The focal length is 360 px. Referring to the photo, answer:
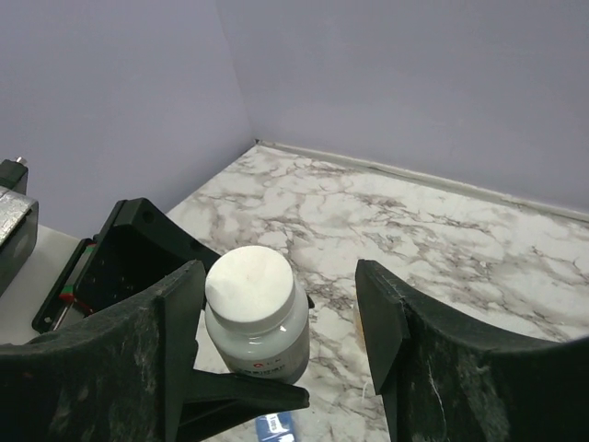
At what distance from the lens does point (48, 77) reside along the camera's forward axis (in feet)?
1.860

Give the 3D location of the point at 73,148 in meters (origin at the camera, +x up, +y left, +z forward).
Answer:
(0.129, 0.389, 0.626)

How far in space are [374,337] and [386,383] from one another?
0.017m

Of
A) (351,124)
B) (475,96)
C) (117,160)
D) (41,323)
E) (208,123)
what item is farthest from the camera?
(208,123)

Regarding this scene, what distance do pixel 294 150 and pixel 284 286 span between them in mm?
749

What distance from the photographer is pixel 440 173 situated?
2.303 feet

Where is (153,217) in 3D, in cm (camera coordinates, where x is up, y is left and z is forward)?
(0.3, 7.8, 19.7)

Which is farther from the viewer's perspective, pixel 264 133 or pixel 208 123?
pixel 264 133

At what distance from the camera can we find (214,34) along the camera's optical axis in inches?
31.05

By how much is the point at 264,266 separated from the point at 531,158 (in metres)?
0.589

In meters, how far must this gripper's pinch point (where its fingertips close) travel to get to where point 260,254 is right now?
0.020

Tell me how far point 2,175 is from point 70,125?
22.29 inches

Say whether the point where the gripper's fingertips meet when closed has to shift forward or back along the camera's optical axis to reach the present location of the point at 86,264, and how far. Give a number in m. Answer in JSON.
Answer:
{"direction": "forward", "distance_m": 0.021}

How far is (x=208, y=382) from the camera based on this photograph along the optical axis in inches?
6.74

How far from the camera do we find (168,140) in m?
0.773

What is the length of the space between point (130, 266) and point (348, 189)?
571mm

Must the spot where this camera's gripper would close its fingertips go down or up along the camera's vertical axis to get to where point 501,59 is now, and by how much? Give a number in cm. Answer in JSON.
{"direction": "up", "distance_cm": 25.5}

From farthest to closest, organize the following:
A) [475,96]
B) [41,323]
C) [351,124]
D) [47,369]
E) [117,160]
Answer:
[351,124] → [117,160] → [475,96] → [41,323] → [47,369]

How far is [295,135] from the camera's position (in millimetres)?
878

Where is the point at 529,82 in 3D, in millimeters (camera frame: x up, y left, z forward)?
(202, -336, 516)

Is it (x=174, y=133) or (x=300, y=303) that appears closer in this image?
(x=300, y=303)

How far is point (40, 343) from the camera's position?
7.1cm

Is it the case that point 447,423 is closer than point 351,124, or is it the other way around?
point 447,423

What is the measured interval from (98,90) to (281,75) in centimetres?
36.5

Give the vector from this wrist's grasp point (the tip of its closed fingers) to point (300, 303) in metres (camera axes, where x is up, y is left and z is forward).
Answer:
(-0.020, -0.009, 0.022)

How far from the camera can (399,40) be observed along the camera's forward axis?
590 millimetres

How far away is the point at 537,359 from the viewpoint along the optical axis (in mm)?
45
